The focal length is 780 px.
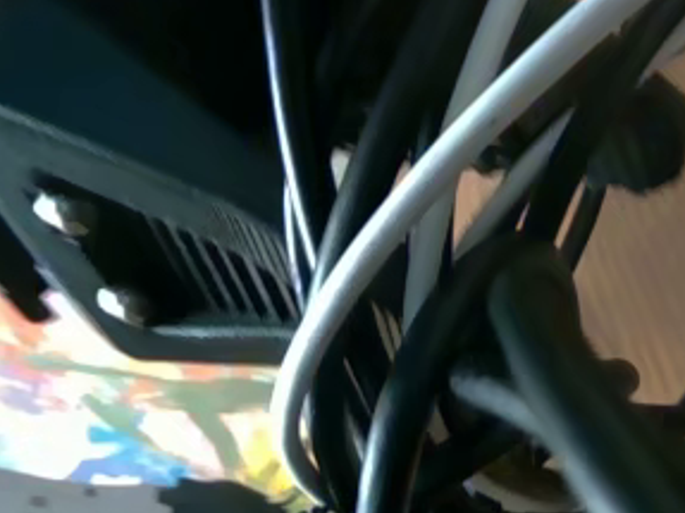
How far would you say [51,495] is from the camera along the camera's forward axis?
382 millimetres

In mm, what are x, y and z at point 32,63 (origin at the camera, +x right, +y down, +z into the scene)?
(-41, -25, 104)

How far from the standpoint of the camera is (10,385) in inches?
46.00

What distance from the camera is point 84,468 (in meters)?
1.285

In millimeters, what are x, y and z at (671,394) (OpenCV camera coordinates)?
(111, 47, 257)

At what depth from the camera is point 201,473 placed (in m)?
1.306

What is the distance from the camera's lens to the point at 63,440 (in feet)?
4.080

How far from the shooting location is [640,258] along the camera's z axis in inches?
11.49

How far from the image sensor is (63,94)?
0.333 feet

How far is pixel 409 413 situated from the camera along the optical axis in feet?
0.270

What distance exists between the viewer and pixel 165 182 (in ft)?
0.318
